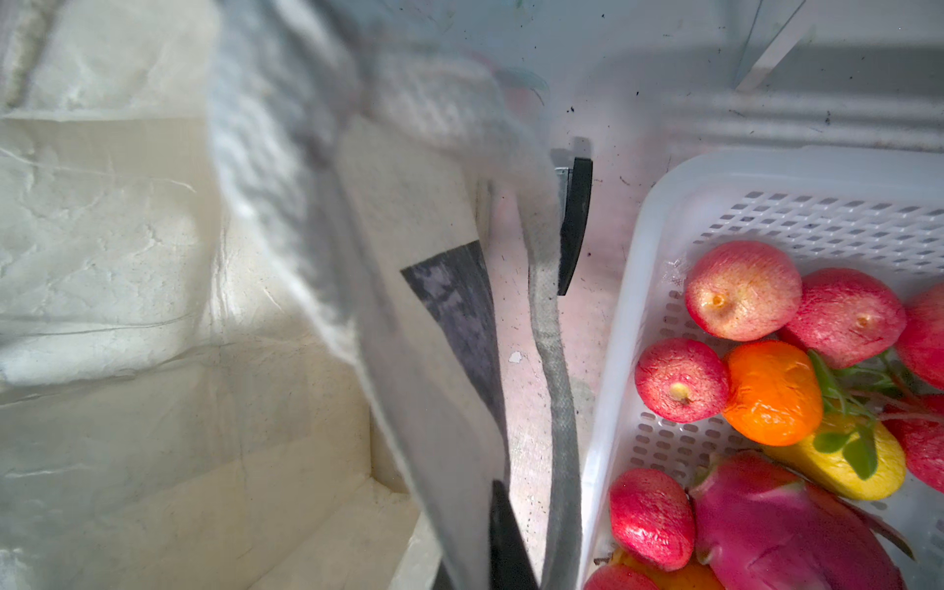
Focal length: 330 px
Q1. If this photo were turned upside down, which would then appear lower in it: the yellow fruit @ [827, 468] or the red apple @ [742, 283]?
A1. the red apple

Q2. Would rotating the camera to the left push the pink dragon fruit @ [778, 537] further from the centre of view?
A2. yes

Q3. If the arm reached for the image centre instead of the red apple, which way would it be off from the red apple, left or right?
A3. left

